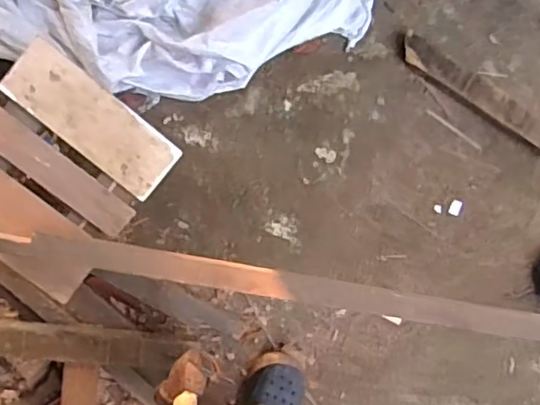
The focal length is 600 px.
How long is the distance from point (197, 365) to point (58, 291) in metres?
0.39

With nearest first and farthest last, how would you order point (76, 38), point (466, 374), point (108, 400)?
point (76, 38) → point (108, 400) → point (466, 374)

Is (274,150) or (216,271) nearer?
(216,271)

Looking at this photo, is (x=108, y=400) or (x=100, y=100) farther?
(x=108, y=400)

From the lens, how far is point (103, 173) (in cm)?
91.8

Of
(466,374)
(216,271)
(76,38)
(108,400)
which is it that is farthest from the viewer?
(466,374)

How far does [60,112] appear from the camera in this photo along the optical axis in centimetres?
89.5

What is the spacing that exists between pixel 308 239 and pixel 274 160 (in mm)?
179

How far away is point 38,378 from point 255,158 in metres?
0.61

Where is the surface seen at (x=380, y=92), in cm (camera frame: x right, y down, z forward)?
(22.0, -22.2, 124.4)

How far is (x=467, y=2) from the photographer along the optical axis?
1.26m

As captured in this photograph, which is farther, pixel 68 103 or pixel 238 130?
pixel 238 130

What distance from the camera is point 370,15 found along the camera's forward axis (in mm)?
1204

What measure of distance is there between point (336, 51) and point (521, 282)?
0.62 metres

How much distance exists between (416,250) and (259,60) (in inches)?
20.04

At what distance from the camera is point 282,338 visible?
1231 millimetres

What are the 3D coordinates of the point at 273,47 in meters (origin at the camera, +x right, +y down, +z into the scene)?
(0.003, -0.282, 1.107)

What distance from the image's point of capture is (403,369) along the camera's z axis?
1.30 meters

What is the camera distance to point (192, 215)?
1.19m

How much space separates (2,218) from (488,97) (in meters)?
0.94

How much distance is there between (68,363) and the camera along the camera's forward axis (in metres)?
1.07

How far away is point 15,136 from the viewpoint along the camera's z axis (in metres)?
0.87

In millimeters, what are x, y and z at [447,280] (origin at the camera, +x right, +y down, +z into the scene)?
(364, 163, 1273)
